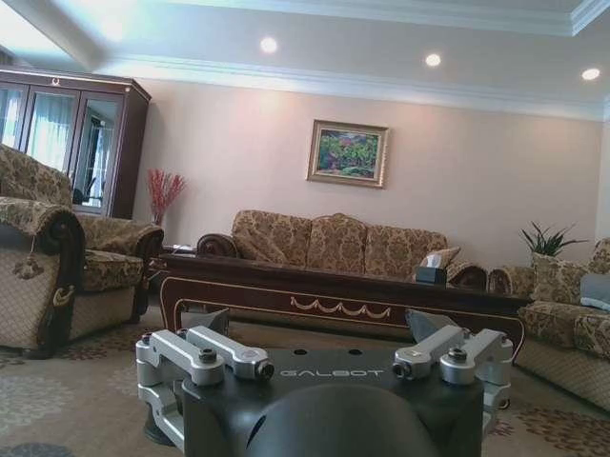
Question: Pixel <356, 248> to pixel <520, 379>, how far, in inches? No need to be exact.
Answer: 67 inches or so.

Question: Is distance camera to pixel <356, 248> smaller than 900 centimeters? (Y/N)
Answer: Y

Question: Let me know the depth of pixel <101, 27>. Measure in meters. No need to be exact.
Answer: It's roughly 3.54 meters from the lens.

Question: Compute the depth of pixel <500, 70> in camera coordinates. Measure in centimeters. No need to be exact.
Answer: Roughly 350 centimeters.

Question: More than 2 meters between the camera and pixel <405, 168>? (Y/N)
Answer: Y

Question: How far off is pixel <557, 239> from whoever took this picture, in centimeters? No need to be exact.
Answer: Around 339 centimeters.

